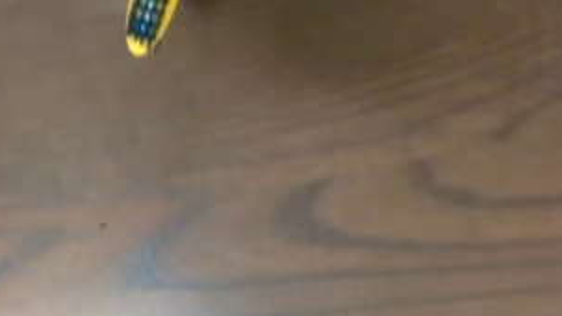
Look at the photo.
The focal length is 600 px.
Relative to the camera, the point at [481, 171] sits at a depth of 14in.
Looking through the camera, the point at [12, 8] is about 13in away.
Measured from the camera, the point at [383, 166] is 14in away.
